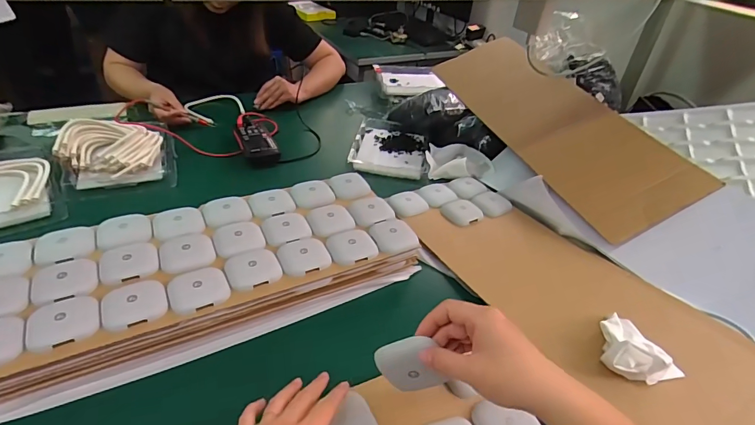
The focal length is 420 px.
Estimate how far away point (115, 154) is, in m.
0.76
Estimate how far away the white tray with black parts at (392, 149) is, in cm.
94.6
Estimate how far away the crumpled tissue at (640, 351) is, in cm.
49.2
